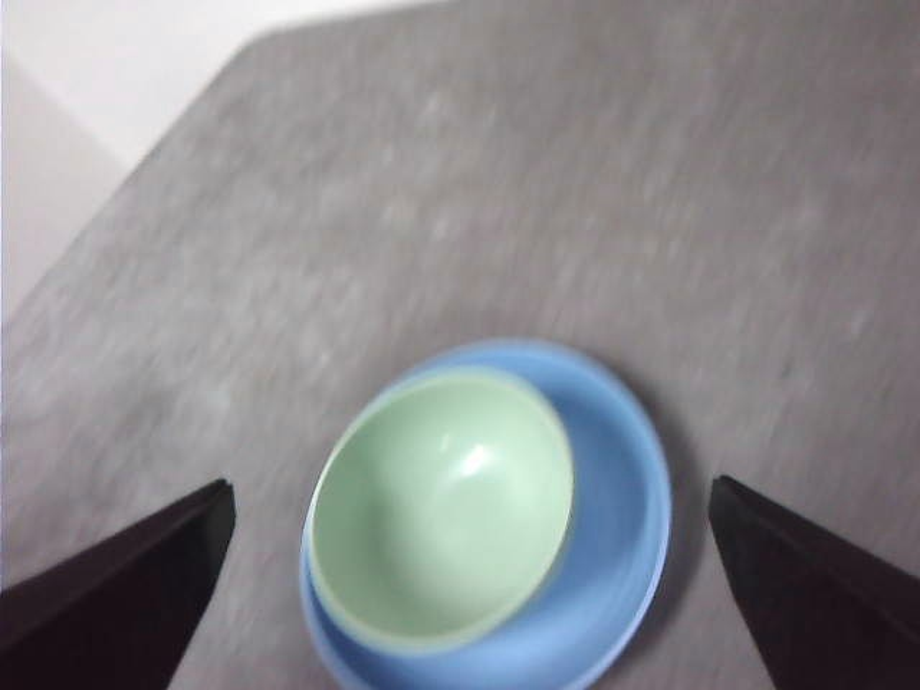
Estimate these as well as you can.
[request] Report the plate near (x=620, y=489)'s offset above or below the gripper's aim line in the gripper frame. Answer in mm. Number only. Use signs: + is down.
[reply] 116
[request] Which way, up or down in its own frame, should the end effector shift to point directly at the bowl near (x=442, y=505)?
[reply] down
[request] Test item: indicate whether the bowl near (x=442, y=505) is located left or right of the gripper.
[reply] left
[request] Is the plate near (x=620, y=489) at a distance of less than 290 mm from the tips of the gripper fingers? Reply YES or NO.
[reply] YES
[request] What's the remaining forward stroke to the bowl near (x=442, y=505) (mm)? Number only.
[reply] 196
